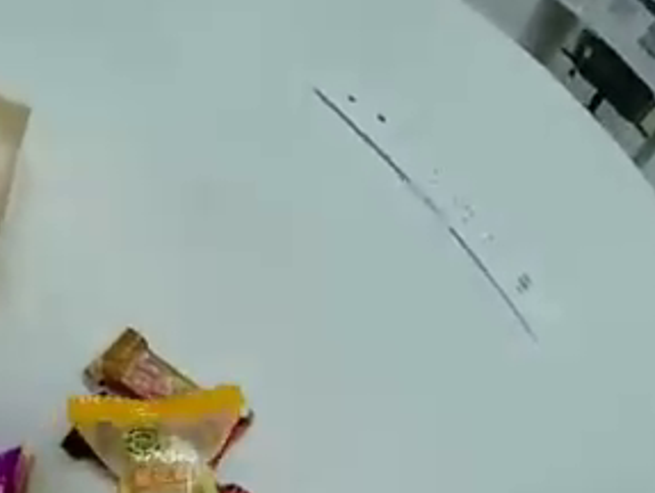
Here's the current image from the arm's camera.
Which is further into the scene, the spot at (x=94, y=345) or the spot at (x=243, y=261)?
spot at (x=243, y=261)
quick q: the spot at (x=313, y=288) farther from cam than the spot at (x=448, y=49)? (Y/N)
N
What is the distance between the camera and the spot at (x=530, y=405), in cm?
33.9
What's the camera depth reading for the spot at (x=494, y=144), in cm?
53.5
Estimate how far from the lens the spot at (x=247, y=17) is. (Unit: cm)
50.4
